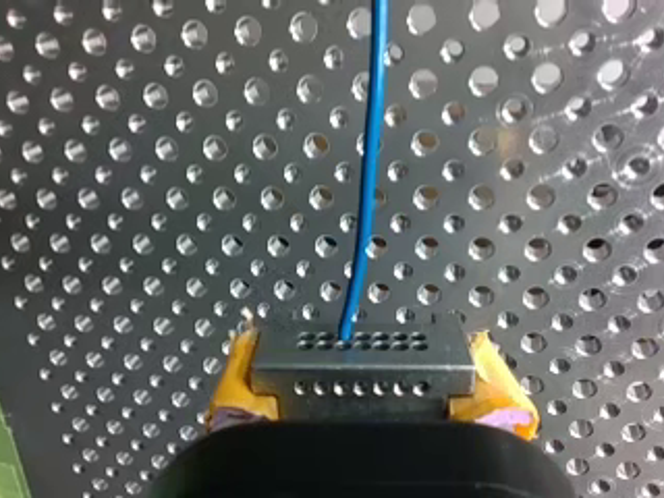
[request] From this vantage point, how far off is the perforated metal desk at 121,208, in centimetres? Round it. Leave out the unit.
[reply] 26
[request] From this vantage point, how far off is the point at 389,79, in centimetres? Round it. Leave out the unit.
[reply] 22
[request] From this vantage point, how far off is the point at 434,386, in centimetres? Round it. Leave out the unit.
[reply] 12
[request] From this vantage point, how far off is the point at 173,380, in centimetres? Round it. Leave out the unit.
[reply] 30
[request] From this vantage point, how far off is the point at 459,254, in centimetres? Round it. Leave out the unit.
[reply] 24
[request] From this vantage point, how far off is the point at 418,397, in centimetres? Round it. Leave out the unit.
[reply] 12
